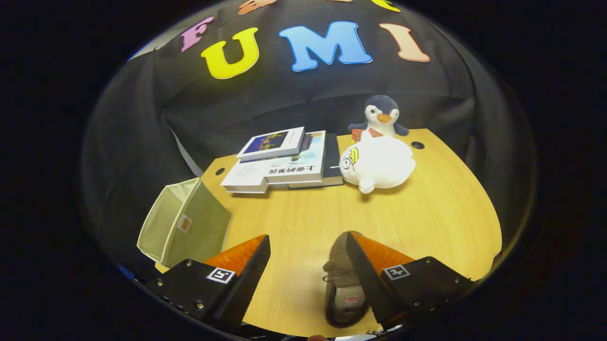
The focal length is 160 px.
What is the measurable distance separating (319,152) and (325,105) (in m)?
0.334

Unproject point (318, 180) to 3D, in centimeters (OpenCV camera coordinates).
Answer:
(2.9, 1.3, 41.8)

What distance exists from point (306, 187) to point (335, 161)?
0.125 meters

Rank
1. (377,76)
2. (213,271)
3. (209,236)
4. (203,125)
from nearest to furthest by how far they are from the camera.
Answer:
(213,271)
(209,236)
(377,76)
(203,125)

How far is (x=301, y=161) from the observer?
44.4 centimetres

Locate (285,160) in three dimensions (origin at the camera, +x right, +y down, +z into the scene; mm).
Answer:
(-69, -55, 470)

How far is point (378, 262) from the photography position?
8.5 cm

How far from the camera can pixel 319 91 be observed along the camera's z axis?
0.579 meters

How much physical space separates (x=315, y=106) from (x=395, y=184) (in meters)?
0.522

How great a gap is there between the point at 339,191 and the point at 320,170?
0.083m

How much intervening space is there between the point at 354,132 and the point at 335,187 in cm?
21.1

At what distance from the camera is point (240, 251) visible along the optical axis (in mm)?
103

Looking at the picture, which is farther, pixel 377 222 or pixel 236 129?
pixel 236 129

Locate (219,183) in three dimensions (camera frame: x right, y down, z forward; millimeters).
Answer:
(-381, 35, 598)

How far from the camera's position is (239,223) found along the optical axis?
40.9 centimetres

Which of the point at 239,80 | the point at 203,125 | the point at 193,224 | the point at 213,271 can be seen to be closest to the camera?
the point at 213,271

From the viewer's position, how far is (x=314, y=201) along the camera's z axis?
0.406 meters

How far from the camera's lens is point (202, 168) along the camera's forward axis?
97.6 centimetres

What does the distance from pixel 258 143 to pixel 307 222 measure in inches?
15.39

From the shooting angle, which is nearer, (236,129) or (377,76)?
(377,76)

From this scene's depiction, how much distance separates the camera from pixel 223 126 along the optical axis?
73.2 centimetres

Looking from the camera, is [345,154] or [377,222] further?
[345,154]

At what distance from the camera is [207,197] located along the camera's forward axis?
1.128 ft
